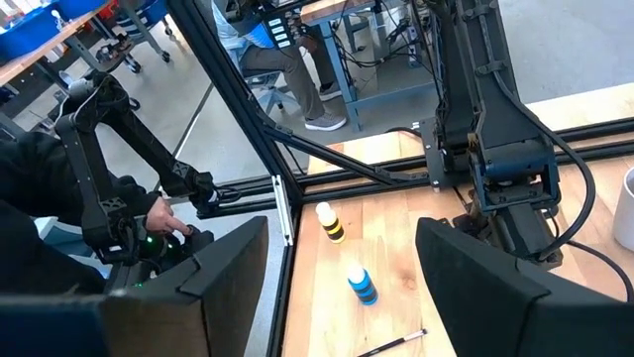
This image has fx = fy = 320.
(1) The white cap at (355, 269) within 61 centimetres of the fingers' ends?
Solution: yes
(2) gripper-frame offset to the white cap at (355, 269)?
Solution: right by 5.0 centimetres, then down by 25.1 centimetres, then forward by 31.6 centimetres
